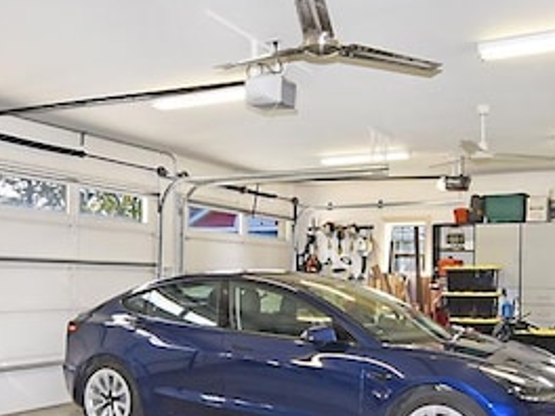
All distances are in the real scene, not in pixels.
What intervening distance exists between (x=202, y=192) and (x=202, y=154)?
1.68 ft

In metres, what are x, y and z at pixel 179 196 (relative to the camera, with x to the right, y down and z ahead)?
(-1.15, -0.11, 8.25)

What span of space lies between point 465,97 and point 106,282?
421 cm

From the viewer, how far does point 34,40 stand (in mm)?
4532

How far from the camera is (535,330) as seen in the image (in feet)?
24.8

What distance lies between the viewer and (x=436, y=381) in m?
3.70

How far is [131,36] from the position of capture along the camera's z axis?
171 inches

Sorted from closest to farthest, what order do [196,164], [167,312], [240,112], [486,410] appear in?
[486,410] < [167,312] < [240,112] < [196,164]

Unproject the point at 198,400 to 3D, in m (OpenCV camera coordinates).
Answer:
(-0.53, 1.33, 4.55)

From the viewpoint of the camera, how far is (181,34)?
14.0ft

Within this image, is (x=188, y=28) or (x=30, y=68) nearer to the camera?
(x=188, y=28)

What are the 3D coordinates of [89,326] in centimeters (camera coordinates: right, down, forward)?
(-144, 93, 524)

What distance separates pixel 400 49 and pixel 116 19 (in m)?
1.73

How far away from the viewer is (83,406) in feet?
17.2

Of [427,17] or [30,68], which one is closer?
[427,17]

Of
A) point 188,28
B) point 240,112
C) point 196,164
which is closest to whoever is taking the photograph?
point 188,28

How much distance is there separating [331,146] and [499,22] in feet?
13.4

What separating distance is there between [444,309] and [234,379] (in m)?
4.85

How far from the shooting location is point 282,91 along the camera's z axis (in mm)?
4363

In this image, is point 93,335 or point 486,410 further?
point 93,335

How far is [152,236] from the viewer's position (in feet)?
26.1

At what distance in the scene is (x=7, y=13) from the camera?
409 centimetres

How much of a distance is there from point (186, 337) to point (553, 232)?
220 inches
